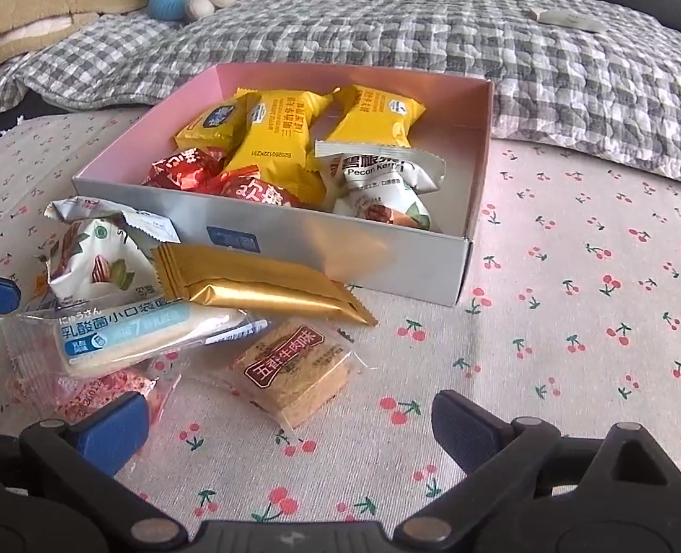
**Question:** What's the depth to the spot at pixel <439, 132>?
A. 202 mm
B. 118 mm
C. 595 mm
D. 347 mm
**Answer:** D.

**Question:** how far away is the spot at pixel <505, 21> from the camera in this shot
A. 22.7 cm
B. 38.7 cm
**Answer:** B.

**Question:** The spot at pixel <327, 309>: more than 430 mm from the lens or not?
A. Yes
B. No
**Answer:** B.

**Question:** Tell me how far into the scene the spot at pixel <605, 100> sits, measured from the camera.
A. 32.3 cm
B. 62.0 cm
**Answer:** A.

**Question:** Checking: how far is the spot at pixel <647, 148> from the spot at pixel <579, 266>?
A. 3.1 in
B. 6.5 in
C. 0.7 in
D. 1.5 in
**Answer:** B.

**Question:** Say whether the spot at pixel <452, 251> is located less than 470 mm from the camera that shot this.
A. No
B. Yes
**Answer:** B.

